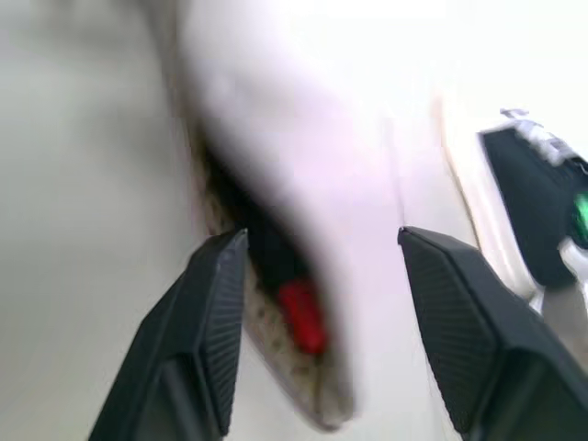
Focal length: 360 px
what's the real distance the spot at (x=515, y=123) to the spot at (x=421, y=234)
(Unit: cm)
around 38.1 cm

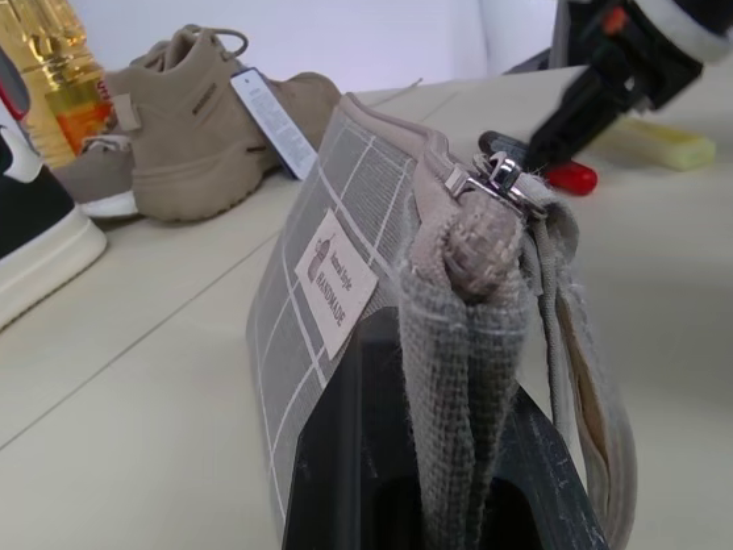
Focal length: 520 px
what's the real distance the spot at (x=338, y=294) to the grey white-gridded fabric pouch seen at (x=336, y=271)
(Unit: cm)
around 0.9 cm

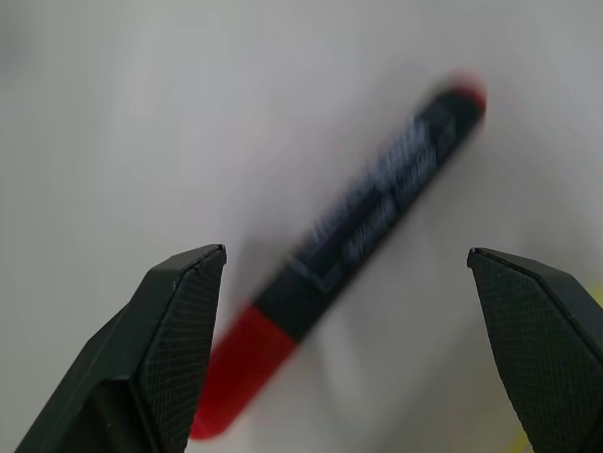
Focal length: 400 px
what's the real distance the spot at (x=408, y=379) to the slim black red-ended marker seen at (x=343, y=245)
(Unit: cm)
around 4.3 cm

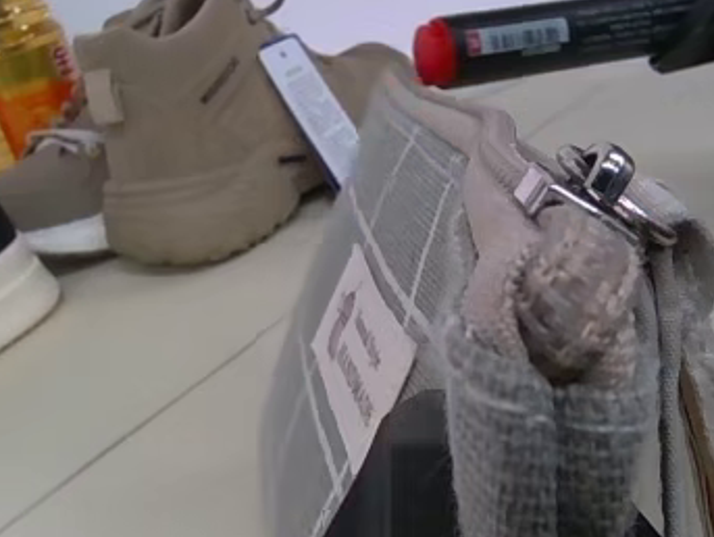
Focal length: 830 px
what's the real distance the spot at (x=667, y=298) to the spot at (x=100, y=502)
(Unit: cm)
around 23.7 cm

